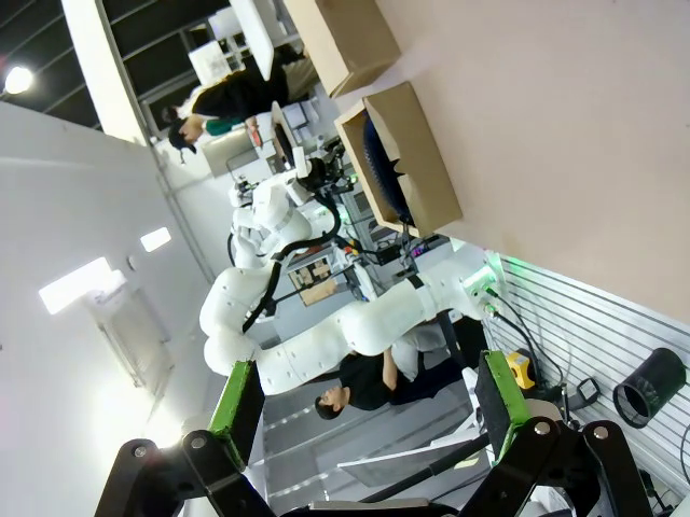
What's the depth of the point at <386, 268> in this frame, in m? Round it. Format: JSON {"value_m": 2.7}
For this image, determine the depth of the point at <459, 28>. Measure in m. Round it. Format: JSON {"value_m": 0.4}
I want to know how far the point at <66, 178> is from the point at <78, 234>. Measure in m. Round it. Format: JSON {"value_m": 0.6}
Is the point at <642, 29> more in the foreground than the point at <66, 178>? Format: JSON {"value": true}
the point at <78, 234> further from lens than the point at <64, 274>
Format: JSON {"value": true}
